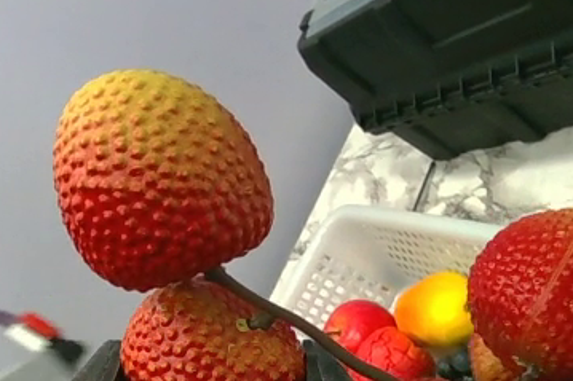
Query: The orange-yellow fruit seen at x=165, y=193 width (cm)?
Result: 3.6
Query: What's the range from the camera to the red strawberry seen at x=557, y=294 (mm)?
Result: 176
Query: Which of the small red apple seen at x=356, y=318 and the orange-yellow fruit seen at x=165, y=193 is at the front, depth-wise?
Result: orange-yellow fruit
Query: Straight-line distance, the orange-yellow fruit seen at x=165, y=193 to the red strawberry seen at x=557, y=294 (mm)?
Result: 125
